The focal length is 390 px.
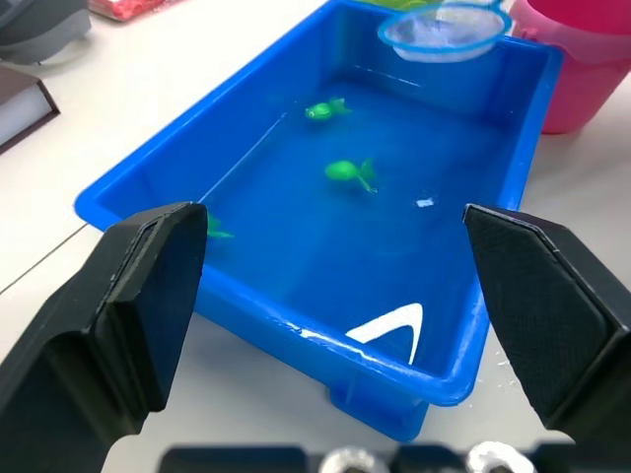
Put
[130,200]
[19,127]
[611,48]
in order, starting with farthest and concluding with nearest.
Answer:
1. [19,127]
2. [611,48]
3. [130,200]

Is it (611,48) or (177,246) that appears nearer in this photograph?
(177,246)

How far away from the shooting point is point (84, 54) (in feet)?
1.428

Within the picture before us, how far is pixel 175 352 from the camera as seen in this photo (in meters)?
0.073

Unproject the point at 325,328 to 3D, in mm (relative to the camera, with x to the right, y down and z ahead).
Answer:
(5, 38, 150)

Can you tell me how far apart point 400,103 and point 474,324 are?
250mm

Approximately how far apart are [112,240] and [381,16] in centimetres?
31.6

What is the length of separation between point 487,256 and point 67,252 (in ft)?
0.878

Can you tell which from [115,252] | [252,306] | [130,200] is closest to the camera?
[115,252]

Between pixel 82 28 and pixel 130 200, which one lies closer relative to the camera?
pixel 130 200

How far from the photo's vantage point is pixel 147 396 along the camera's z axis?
66 mm

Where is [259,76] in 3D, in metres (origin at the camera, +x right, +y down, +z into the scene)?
(-0.037, -0.110, 0.270)

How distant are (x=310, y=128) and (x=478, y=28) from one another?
15.1 centimetres

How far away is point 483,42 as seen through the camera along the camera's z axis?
0.939 feet

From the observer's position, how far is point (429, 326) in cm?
21.7

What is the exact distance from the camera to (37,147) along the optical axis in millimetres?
336

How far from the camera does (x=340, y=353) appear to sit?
14.4 centimetres

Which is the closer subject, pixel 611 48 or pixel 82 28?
pixel 611 48

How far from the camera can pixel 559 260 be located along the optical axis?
0.065 metres

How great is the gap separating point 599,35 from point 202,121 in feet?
0.957

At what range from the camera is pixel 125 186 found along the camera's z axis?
0.205 meters

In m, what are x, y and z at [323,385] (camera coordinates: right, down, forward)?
(0.006, 0.083, 0.205)

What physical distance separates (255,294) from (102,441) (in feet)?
0.321
